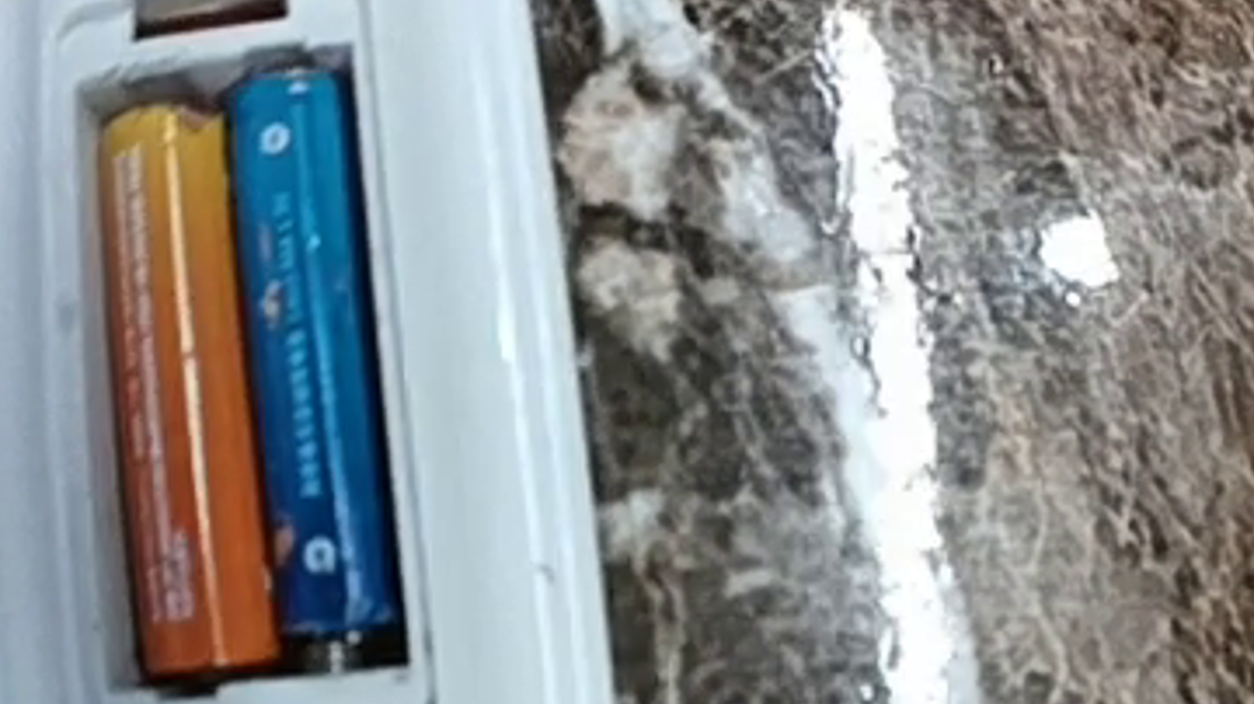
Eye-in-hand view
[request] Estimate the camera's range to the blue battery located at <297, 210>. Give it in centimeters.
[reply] 8 cm.
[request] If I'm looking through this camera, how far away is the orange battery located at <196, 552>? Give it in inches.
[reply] 3 in.
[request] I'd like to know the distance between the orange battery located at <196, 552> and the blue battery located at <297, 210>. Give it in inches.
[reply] 1 in.
